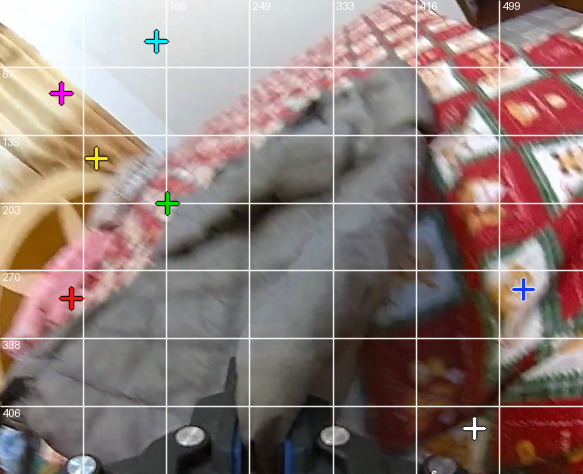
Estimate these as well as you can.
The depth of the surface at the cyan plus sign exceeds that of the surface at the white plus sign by 2.10 meters.
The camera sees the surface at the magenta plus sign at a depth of 1.94 meters.
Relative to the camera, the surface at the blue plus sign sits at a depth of 0.17 meters.
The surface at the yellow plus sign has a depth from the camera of 2.04 meters.
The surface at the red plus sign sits 1.07 meters from the camera.
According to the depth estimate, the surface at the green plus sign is 1.03 meters from the camera.
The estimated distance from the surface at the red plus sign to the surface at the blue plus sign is 1.30 meters.
